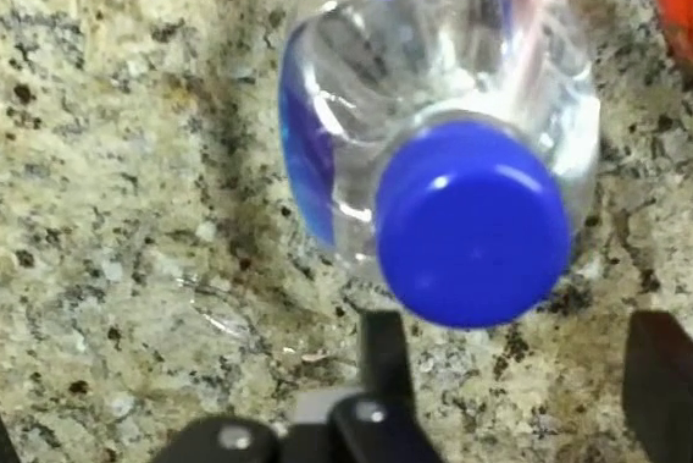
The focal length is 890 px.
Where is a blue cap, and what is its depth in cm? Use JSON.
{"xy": [467, 209], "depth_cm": 13.1}
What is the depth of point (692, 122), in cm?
30.7
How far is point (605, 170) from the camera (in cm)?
31.3
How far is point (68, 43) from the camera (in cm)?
29.4
